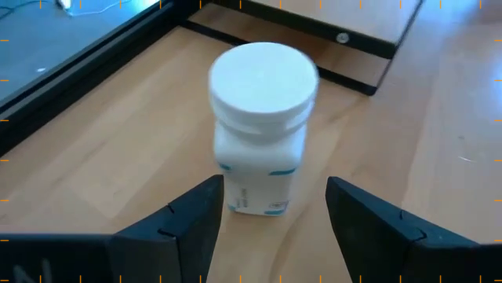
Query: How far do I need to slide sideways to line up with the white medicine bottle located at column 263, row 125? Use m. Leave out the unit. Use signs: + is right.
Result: -0.007
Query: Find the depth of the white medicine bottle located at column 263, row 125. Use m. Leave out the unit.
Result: 0.085
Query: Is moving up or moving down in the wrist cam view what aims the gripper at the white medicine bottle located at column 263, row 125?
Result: up
